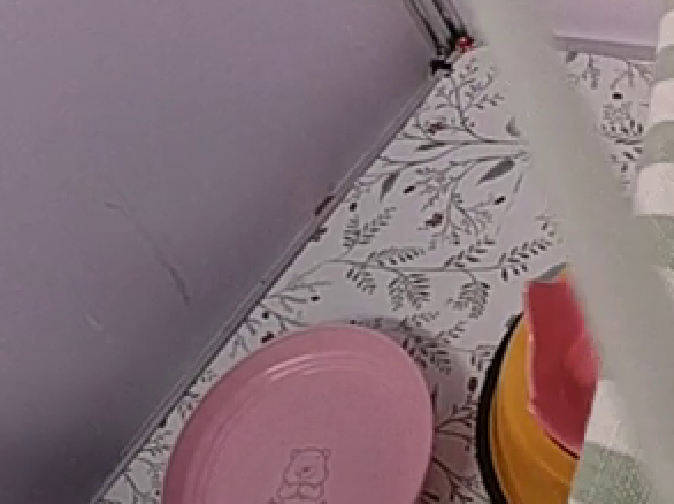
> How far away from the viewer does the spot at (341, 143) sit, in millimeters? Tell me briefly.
The depth of the spot at (341, 143) is 731 mm.
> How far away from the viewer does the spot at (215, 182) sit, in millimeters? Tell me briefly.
The depth of the spot at (215, 182) is 654 mm.
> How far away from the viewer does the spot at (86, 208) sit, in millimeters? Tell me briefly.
The depth of the spot at (86, 208) is 584 mm.
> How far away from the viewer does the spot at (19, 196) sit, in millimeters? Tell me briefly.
The depth of the spot at (19, 196) is 546 mm.
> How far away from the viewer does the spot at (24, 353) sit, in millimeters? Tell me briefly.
The depth of the spot at (24, 353) is 575 mm.
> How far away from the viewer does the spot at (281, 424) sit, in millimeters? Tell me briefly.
The depth of the spot at (281, 424) is 512 mm.
